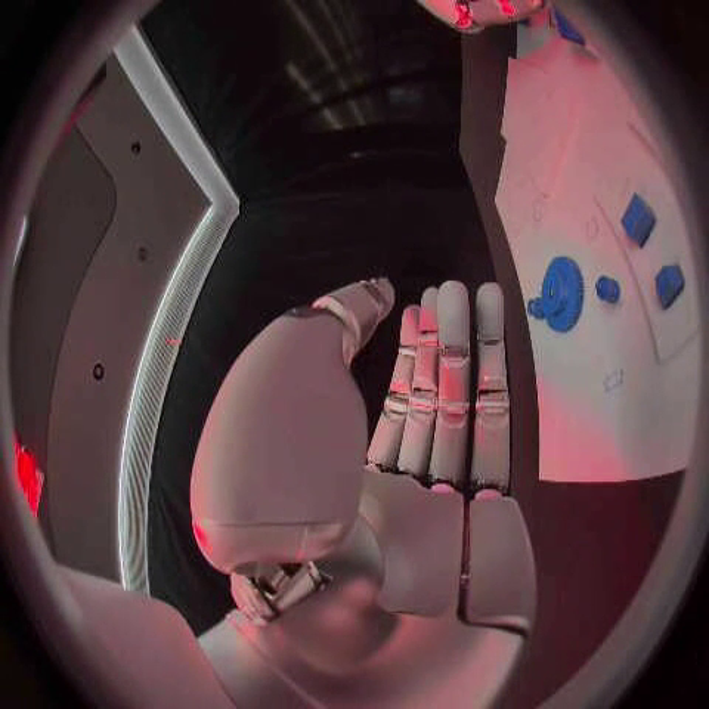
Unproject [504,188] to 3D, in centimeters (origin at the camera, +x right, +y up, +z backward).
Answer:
(26.7, 24.4, -25.6)

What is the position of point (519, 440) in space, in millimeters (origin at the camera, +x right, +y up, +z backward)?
(260, -110, -247)

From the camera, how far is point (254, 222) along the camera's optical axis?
4.364ft

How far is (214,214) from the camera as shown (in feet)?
4.228

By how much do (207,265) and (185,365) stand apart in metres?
0.663

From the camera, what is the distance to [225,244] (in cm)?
137.4

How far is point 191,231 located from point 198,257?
20.7 cm

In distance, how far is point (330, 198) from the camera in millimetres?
1143

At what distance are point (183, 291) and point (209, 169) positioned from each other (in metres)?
0.913

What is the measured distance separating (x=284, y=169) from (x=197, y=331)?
1194mm

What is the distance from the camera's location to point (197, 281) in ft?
4.003

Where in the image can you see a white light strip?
[164, 353]

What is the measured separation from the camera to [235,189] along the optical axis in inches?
54.83

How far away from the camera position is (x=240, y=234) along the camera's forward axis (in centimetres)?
134.3

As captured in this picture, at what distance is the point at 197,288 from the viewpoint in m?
1.224
